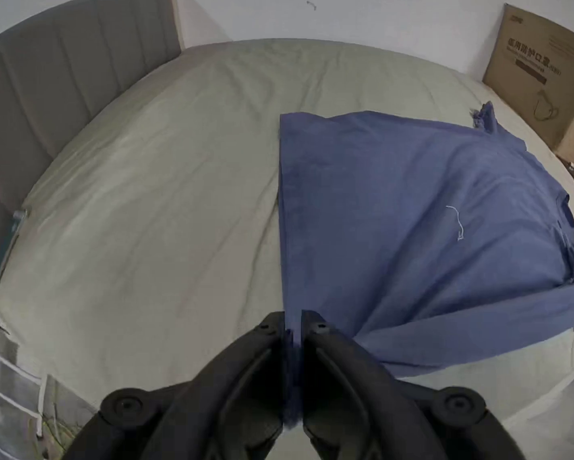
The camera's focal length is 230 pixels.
If I'm looking through this camera, how far away is the point at x=169, y=76?
a) 40.8 inches
b) 83.5 inches
c) 19.9 inches
Answer: c
What distance separates the point at x=169, y=76 from the point at x=442, y=61?
a) 26.0 inches
b) 14.9 inches
c) 45.5 inches
Answer: c
Which is the far one, the point at x=442, y=61 or the point at x=257, y=401?
a) the point at x=257, y=401
b) the point at x=442, y=61
Answer: b
distance camera the point at x=398, y=186
a) 9.3 inches
b) 2.5 inches
c) 6.0 inches
d) 3.9 inches
Answer: a
What's the camera's distance to the point at x=312, y=122?
a) 31.3 inches
b) 49.7 inches
c) 12.4 inches
d) 19.7 inches
Answer: c
If I'm looking through this camera, how far away is the point at x=400, y=258?
a) 33.9 inches
b) 3.4 inches
c) 7.3 inches
d) 15.7 inches
Answer: c
Measure the point at x=257, y=401 to the point at x=312, y=122, straight line.
a) 13.3 inches
b) 7.0 inches
Answer: a
